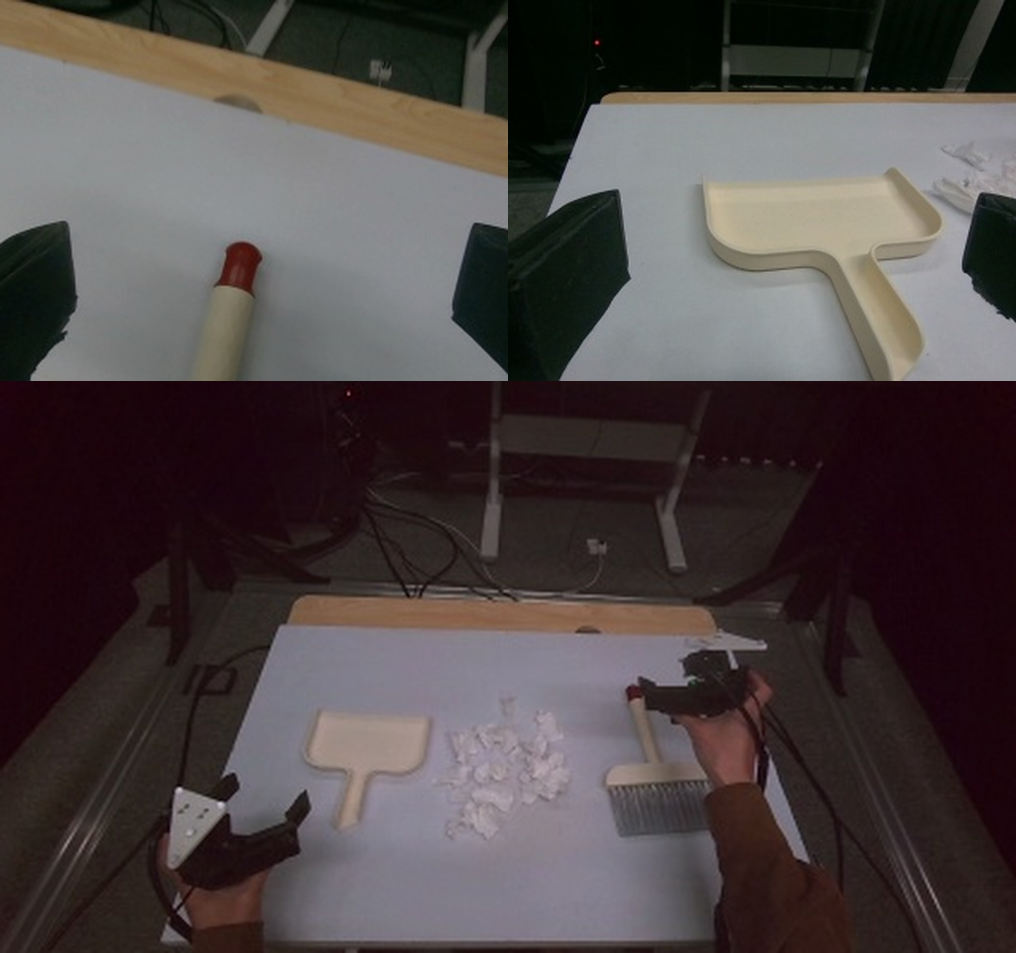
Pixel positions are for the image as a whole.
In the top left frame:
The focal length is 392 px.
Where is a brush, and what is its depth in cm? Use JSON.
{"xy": [227, 345], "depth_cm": 19.2}
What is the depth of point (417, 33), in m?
1.539
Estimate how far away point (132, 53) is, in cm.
38.2
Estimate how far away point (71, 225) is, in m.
0.246
